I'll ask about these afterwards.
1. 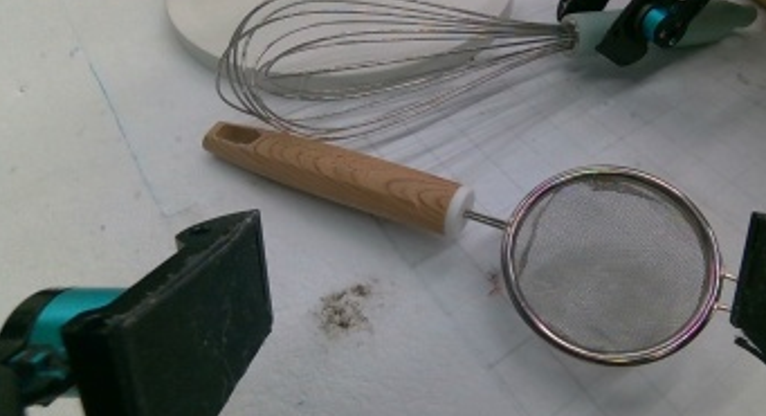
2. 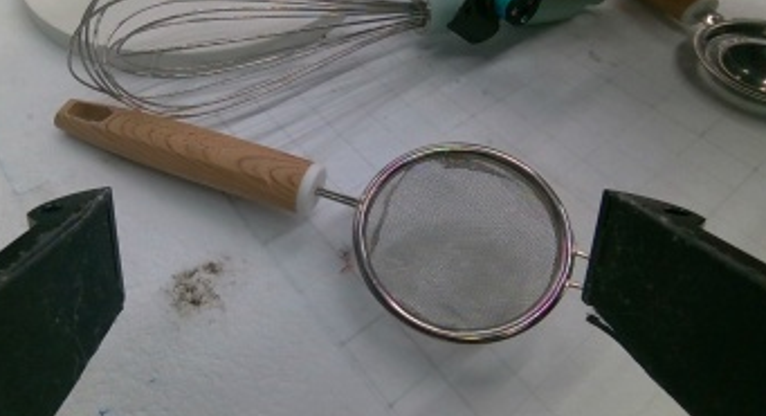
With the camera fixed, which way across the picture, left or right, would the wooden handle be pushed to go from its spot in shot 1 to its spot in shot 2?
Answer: Left
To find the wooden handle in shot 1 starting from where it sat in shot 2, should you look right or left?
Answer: Right
